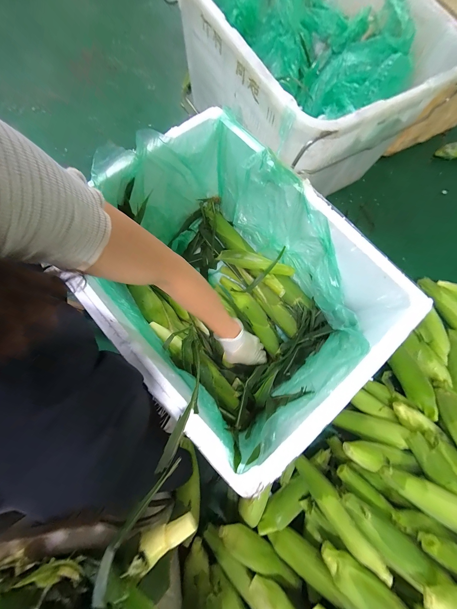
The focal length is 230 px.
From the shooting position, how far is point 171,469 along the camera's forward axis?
257 mm

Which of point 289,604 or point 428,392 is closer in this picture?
point 289,604

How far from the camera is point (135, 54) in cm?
92.2

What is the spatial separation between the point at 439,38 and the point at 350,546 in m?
1.120

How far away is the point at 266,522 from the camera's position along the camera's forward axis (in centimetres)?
52.3

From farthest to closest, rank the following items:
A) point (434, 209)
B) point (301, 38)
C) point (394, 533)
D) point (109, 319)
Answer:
point (434, 209) > point (301, 38) > point (394, 533) > point (109, 319)

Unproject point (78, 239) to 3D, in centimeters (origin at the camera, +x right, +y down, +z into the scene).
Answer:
(-13.6, -5.7, 20.1)

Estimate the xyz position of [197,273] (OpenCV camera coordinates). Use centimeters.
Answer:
(-5.5, -5.1, 38.3)

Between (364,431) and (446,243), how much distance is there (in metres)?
0.748

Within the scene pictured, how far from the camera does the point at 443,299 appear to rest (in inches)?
28.18

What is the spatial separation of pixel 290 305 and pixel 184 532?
20.21 inches

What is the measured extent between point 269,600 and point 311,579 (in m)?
0.092

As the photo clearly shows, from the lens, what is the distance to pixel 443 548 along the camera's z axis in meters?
0.392

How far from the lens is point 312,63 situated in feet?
2.117

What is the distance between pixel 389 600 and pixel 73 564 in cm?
54.9

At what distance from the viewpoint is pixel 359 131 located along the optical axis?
484 mm

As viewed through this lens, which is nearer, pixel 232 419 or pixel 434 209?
pixel 232 419

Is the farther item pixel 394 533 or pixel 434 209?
pixel 434 209

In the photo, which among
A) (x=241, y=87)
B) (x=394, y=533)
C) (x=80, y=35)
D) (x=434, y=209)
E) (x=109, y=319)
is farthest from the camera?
(x=80, y=35)

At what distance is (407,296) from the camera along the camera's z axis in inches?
15.96

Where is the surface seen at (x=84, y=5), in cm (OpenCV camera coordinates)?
(-66.8, -137.9, 106.1)

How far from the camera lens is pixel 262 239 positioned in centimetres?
65.5

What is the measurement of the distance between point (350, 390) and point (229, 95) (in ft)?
2.533
